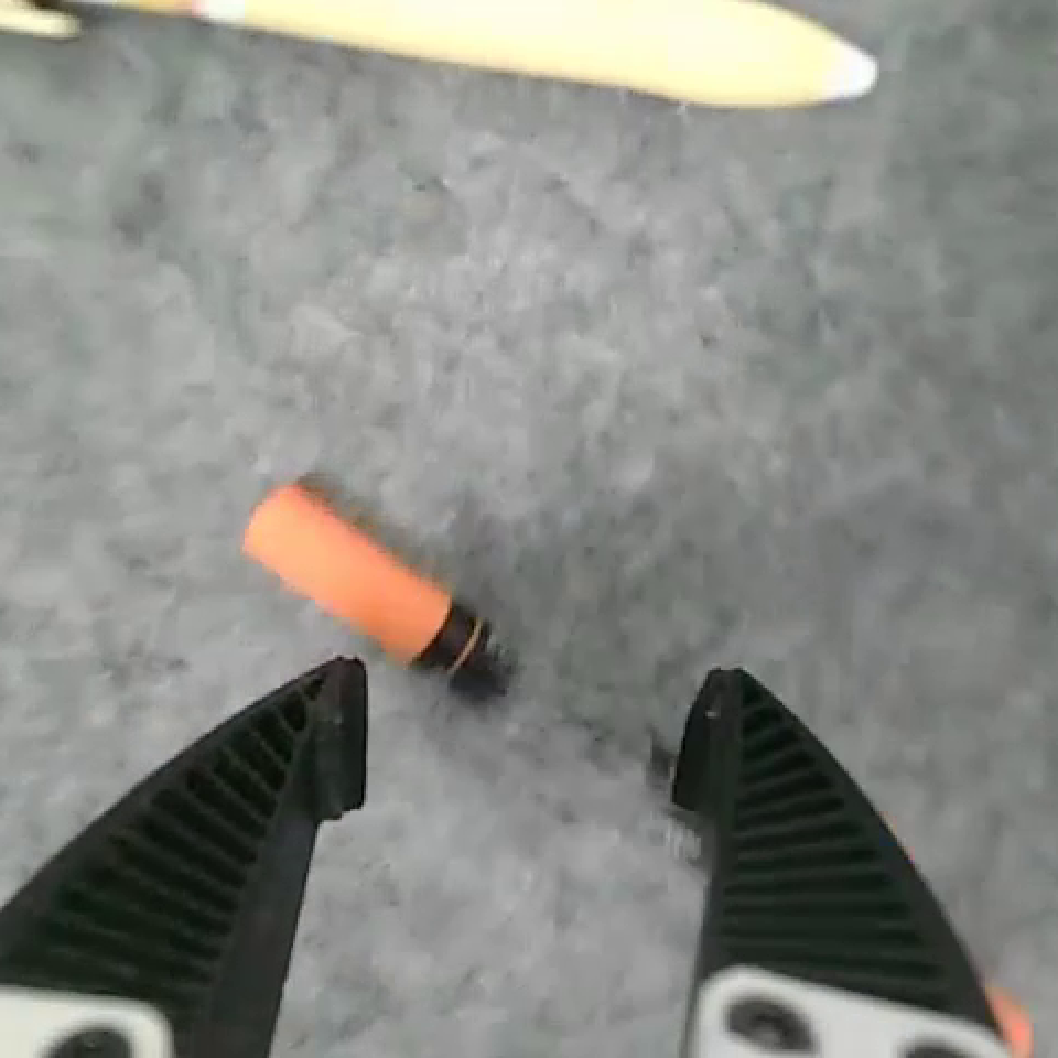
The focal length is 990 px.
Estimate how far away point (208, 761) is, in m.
0.11
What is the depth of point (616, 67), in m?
0.11
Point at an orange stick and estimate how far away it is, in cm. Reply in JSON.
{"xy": [358, 578], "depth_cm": 12.5}
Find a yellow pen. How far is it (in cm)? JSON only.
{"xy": [488, 34], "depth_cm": 10.9}
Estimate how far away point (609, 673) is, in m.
0.14
